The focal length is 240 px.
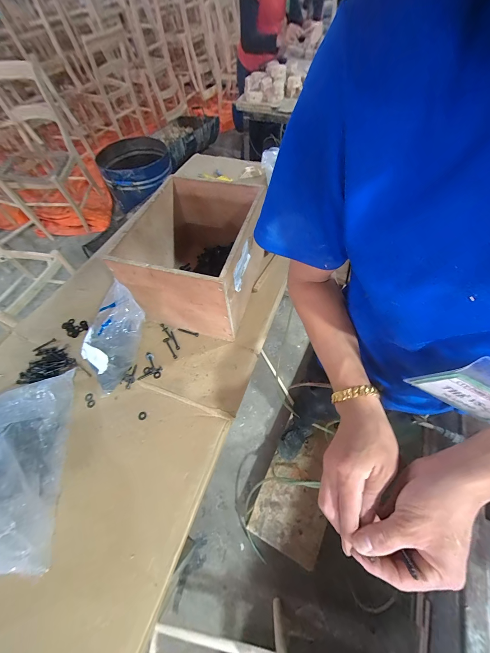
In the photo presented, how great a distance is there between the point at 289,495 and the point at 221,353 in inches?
32.20

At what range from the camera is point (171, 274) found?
1.532ft

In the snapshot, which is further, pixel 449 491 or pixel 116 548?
pixel 116 548

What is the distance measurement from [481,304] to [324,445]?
117.7cm

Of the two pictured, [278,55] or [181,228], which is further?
[278,55]

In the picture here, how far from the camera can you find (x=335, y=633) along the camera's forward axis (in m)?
0.93

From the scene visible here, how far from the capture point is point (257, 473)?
1214 millimetres

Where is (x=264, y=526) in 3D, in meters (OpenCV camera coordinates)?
(0.079, 0.818, 0.988)

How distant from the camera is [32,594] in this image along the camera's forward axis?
39.8 cm

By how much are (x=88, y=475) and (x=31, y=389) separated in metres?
0.24

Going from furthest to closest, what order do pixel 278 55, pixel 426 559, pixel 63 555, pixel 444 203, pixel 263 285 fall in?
pixel 278 55
pixel 263 285
pixel 63 555
pixel 426 559
pixel 444 203

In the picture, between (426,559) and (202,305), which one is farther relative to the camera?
(202,305)

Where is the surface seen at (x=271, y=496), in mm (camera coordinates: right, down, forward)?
(114, 734, 1041)

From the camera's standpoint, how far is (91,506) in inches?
18.47

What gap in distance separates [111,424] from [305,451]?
35.36 inches

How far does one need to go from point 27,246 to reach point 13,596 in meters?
2.62

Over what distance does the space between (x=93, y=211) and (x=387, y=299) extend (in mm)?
2885

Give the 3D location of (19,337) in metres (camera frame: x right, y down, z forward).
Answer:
(-0.642, 0.030, 0.689)

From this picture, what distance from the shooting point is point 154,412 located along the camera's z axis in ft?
1.83

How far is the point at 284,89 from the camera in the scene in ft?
4.57

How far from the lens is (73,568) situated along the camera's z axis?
1.353 ft

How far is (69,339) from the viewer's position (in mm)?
675

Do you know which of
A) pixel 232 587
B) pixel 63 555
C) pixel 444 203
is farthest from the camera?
pixel 232 587
